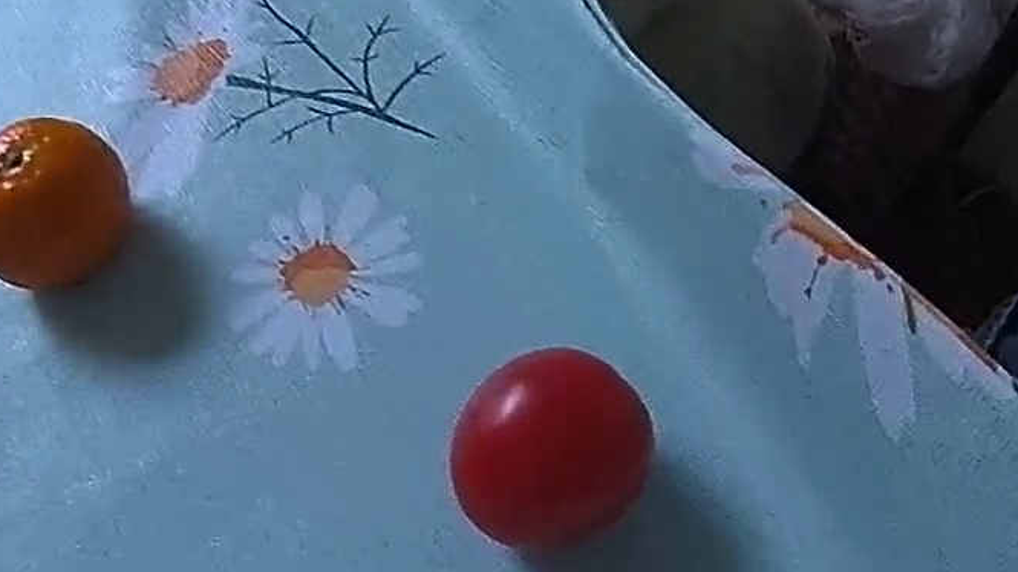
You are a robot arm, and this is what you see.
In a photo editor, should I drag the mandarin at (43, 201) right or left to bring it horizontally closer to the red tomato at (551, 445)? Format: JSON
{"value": "right"}

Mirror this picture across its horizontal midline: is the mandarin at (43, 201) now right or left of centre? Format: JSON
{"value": "left"}

